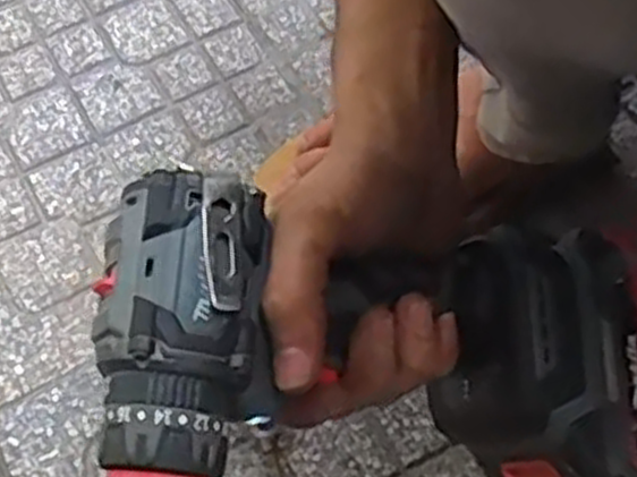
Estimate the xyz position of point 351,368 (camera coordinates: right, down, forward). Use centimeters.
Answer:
(1.2, 5.1, 36.0)

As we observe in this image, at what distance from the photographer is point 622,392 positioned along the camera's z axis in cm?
38.8

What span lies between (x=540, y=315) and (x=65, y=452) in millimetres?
303

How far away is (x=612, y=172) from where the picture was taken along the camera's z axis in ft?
2.146

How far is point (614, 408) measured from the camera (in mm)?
384

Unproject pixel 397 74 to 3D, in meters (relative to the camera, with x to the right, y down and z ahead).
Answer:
(0.034, -0.073, 0.398)

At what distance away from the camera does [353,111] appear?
0.386 metres

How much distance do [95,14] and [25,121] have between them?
0.361ft

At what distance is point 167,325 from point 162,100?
1.197 ft

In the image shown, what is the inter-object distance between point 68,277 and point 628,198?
1.257 ft

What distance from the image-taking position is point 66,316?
57.0 cm

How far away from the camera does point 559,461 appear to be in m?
0.383

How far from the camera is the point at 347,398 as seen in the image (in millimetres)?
364

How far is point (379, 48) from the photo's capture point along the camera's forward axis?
0.398 meters

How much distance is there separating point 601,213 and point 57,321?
0.370 metres

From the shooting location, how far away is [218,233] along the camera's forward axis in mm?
329

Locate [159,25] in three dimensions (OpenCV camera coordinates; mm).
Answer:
(-123, -166, 676)

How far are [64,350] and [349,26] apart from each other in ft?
0.952
